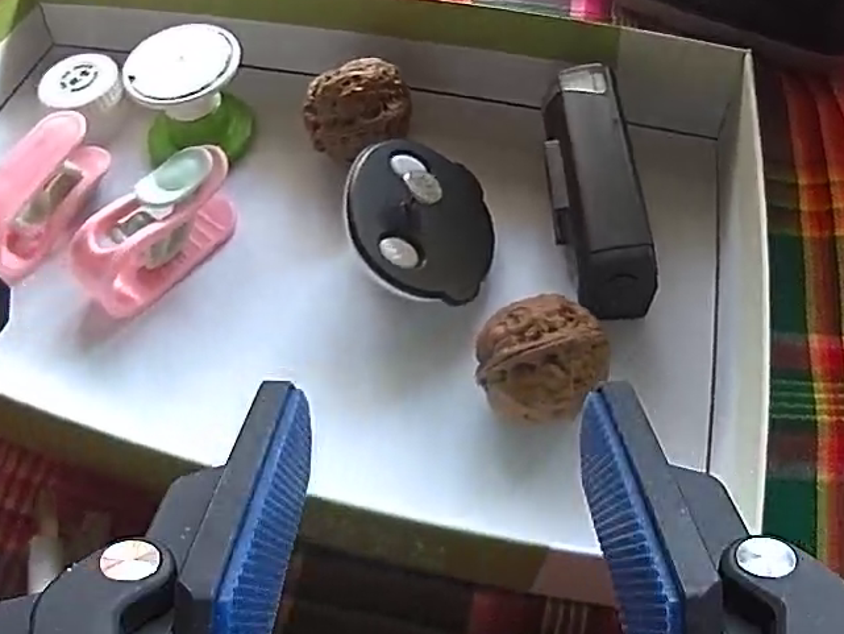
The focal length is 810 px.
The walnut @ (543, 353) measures 0.03 meters across.
